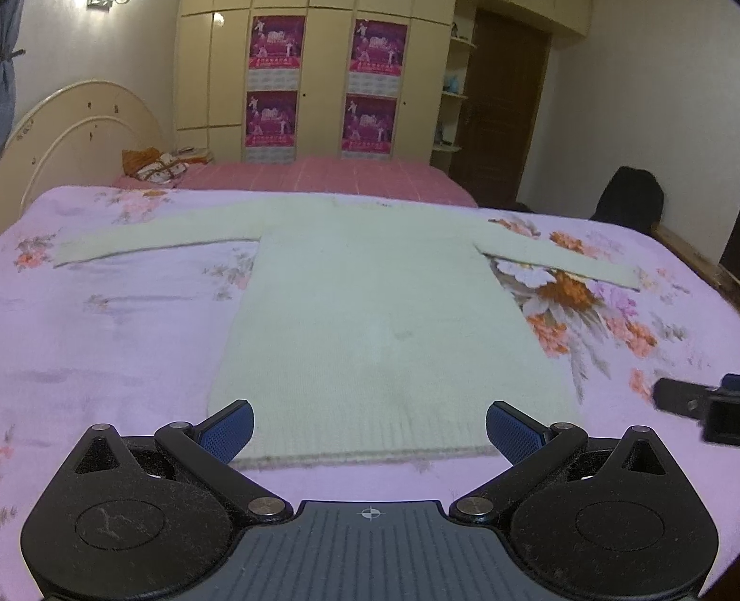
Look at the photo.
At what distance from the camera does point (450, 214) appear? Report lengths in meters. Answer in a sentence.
It's about 0.728 m away.

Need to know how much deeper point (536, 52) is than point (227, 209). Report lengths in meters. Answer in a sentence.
It's 1.884 m farther away.

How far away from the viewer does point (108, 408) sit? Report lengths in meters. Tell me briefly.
Roughly 0.260 m.

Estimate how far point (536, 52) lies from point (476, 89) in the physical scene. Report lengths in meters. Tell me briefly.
0.807 m

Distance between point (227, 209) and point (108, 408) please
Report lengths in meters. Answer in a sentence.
I'd say 0.463 m.

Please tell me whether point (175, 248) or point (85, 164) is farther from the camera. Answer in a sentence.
It's point (85, 164).

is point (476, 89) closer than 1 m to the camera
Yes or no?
No

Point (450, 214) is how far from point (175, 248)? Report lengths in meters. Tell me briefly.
Looks like 0.540 m.

